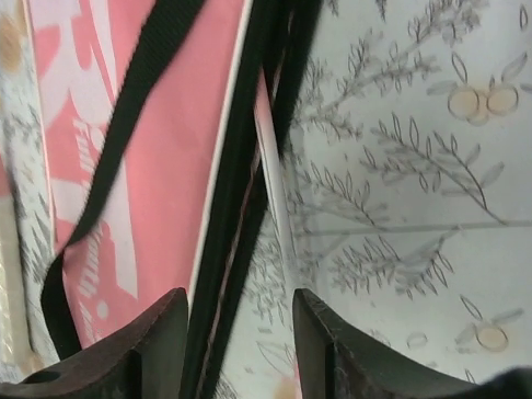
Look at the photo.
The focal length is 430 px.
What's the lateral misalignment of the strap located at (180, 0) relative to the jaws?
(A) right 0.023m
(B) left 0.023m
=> (B)
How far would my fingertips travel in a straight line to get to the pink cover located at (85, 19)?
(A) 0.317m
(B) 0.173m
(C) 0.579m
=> (B)
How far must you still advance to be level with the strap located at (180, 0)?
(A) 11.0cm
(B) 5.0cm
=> (A)
